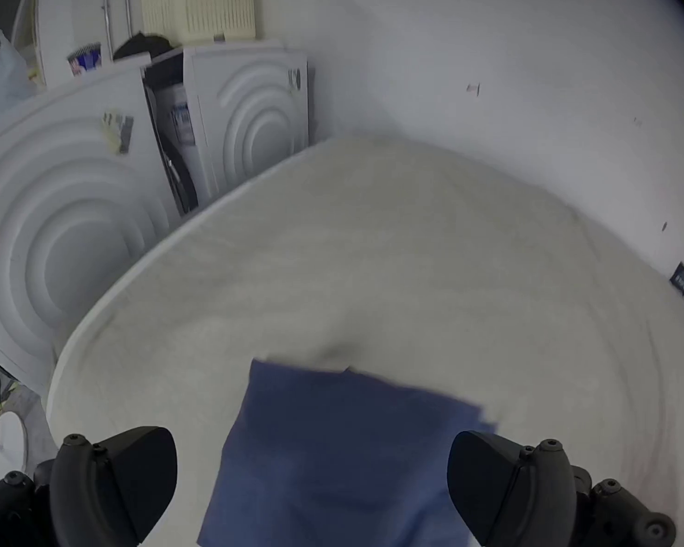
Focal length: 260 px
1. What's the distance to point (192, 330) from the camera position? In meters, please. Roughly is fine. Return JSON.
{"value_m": 0.27}
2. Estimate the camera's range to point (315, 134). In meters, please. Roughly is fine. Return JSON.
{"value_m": 1.12}
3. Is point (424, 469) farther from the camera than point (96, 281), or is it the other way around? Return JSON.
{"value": "point (96, 281)"}
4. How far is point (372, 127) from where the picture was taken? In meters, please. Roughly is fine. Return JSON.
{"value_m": 1.00}
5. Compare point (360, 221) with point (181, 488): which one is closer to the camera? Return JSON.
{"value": "point (181, 488)"}
